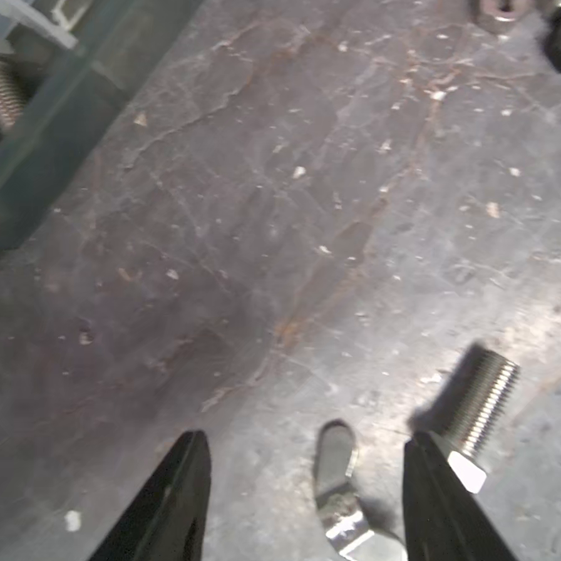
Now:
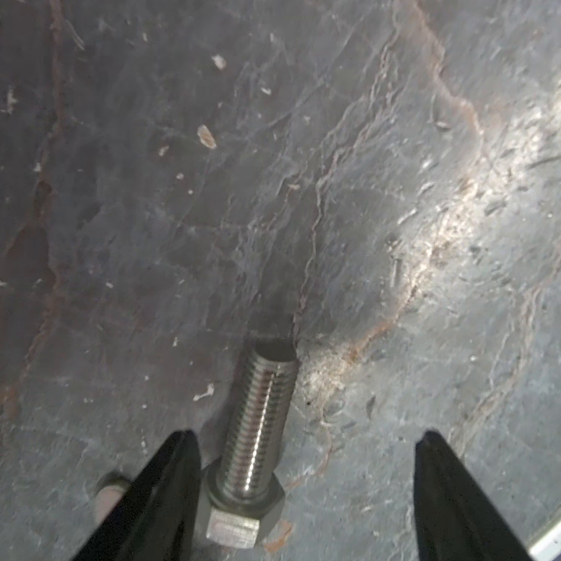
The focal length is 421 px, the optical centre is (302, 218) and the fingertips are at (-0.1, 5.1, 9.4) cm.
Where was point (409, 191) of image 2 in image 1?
out of view
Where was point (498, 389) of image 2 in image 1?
out of view
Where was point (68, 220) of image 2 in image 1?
[389, 227]
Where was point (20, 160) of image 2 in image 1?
[376, 181]
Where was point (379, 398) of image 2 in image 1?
[553, 426]
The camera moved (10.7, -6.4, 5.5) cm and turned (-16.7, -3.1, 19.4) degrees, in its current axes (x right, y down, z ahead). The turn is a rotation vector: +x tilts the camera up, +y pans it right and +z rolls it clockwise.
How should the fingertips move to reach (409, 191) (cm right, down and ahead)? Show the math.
Match in image 1: out of view, so can't triangulate
Depth ~ 11.8 cm
Right of the camera = (x - centre x) * depth / focal length = (409 - 302) * 11.8 / 421 = 3.0 cm
Down from the camera = (y - centre y) * depth / focal length = (191 - 218) * 11.8 / 421 = -0.8 cm
Offset = (right, down, depth) - fingertips = (3.0, -0.8, 11.8) - (-0.1, 5.1, 9.4) = (3.1, -5.9, 2.4) cm
Would the fingertips close on that exact spot? no
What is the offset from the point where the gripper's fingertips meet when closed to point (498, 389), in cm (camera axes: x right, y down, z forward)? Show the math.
Match in image 1: out of view, so can't triangulate
Depth ~ 13.0 cm
Right of the camera ~ 6.0 cm
Down from the camera ~ 4.9 cm
Offset = (right, down, depth) - fingertips = (6.0, 4.9, 13.0) - (-0.1, 5.1, 9.4) = (6.1, -0.2, 3.6) cm
Would the fingertips close on that exact spot? no
